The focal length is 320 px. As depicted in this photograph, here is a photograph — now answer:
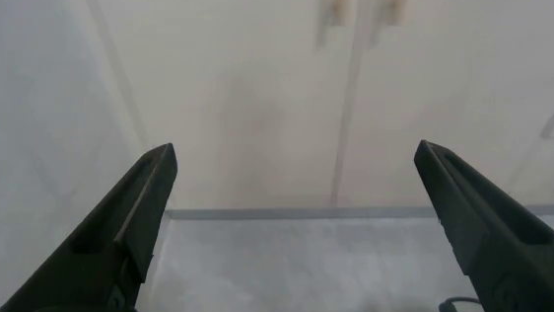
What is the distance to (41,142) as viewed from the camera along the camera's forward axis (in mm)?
416

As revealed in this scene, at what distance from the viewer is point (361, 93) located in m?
0.599

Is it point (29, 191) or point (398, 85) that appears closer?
point (29, 191)

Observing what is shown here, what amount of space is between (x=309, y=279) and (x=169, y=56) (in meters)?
0.589

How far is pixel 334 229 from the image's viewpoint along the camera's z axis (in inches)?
34.69

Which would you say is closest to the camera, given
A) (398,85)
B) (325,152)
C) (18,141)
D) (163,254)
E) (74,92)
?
(18,141)

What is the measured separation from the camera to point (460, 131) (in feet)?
2.208

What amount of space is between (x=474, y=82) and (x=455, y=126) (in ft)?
0.331

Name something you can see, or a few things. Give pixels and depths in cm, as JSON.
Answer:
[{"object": "grey tiled floor", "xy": [334, 273], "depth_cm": 79.2}]

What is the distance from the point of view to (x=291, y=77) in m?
0.570

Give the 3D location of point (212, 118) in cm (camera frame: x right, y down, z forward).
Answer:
(-12.4, -7.1, 62.0)

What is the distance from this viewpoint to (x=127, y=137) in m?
0.638

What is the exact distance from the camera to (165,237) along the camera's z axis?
2.772ft

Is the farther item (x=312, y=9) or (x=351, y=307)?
(x=351, y=307)

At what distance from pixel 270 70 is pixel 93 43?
0.290 metres

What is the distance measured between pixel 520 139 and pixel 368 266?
44.9 cm

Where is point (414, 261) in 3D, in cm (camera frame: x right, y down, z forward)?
(35.4, 27.1, 81.5)

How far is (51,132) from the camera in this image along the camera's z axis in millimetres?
434
